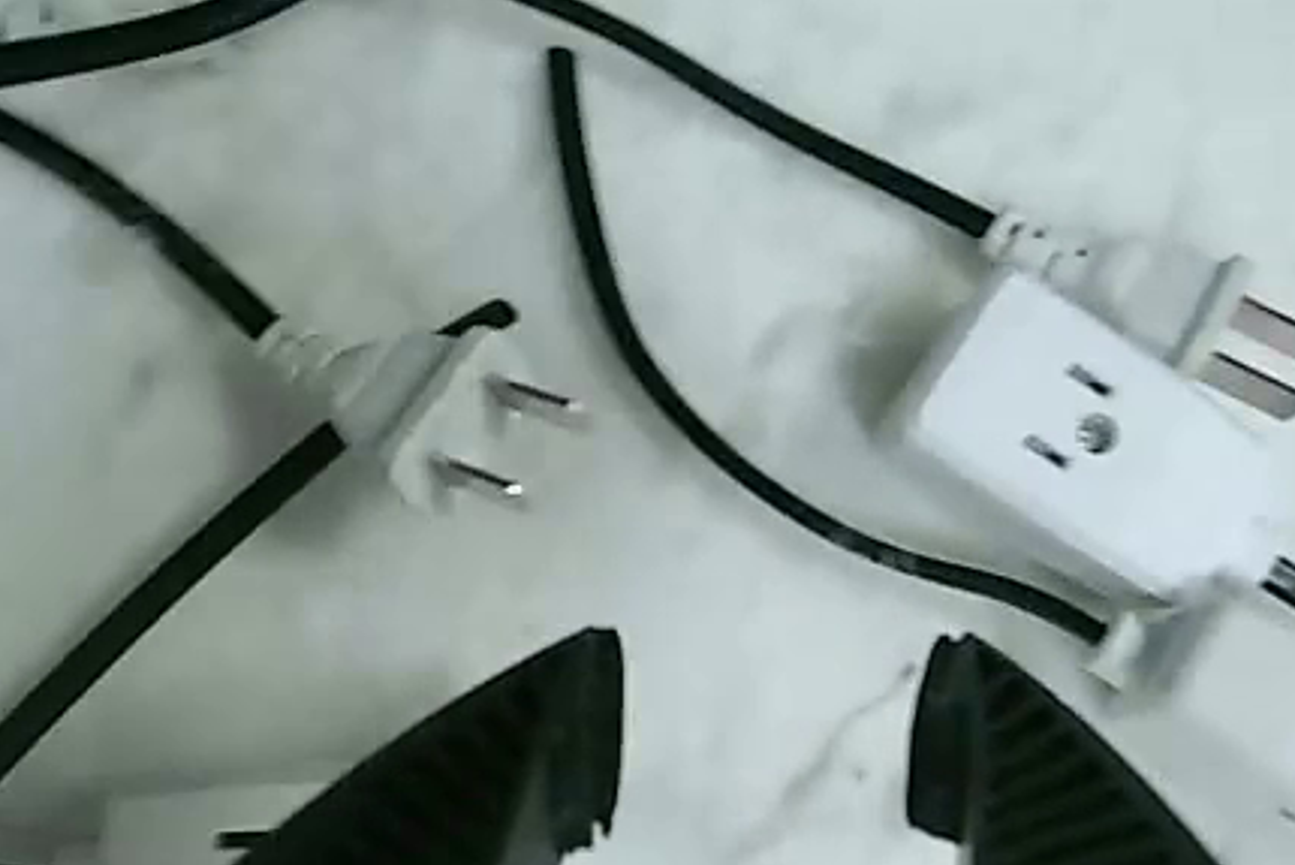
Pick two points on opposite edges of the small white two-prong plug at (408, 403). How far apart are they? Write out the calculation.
Actual size ≈ 2.3 cm
Endpoints: (365, 448), (480, 329)
Size in the image = √((480 - 365)² + (448 - 329)²) = 165 px
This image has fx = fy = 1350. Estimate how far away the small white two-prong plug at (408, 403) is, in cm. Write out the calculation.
Distance from the camera = focal length · actual size / size in the image = 1350 · 2.3 / 165 = 18.8 cm
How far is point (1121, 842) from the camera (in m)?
0.101
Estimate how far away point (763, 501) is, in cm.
19.7
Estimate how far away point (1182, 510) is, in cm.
18.2
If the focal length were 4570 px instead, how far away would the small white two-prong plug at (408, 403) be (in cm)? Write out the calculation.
Distance from the camera = focal length · actual size / size in the image = 4570 · 2.3 / 165 = 63.7 cm
